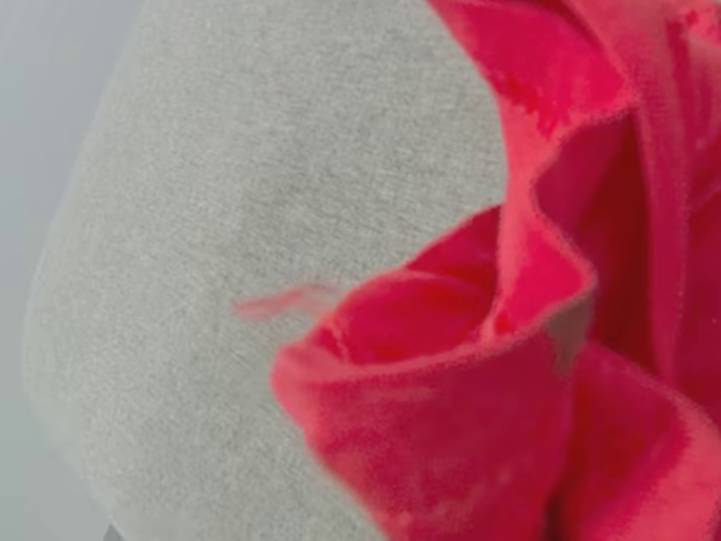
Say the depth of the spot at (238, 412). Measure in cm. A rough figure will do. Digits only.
31

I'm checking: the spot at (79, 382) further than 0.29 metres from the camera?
yes

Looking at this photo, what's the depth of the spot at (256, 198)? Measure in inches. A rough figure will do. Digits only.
14

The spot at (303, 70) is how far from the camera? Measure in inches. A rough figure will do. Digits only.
14

